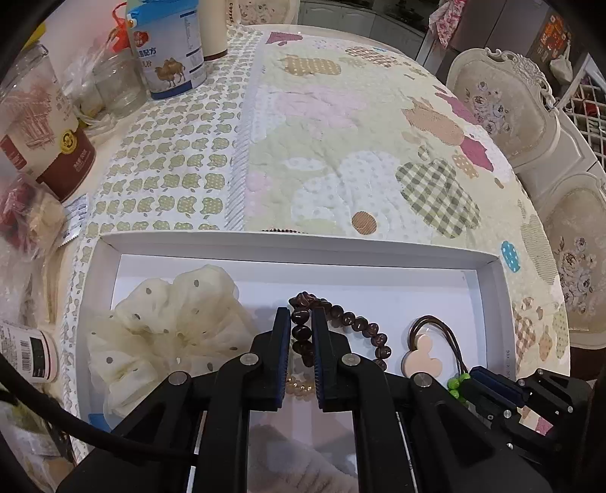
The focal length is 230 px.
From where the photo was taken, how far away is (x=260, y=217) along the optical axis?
182 millimetres

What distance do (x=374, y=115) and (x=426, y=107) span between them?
0.139 metres

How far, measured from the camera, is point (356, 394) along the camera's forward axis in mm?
67

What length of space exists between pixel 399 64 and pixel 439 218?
0.467m

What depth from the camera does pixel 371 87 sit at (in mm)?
296

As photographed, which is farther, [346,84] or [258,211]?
[346,84]

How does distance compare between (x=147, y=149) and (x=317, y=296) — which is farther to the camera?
(x=147, y=149)

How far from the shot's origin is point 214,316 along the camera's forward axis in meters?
0.121

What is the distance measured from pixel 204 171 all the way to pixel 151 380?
0.178 m

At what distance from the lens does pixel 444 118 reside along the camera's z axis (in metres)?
0.295

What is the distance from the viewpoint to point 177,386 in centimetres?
6.1

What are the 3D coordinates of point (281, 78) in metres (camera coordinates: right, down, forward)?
(-0.033, -0.265, 0.278)

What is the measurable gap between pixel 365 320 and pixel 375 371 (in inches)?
3.07

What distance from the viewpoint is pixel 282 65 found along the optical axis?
30.1 cm

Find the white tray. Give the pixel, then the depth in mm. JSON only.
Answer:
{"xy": [295, 247], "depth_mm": 150}

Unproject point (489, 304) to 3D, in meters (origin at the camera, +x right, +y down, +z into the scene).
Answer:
(0.174, 0.046, 0.162)

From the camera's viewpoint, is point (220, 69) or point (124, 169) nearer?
point (124, 169)

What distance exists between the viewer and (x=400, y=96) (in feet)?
0.980

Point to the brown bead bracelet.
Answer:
(356, 325)
